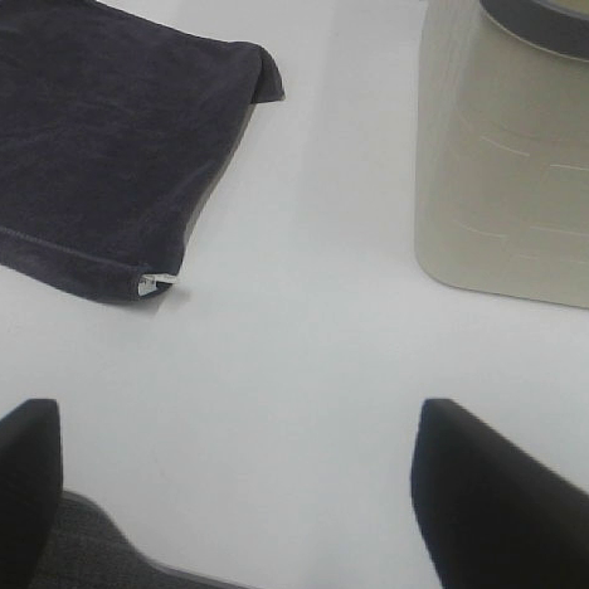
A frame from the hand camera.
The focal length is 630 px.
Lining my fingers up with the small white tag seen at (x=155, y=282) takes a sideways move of 0.050 meters left.
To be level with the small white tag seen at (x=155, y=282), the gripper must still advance 0.294 meters.
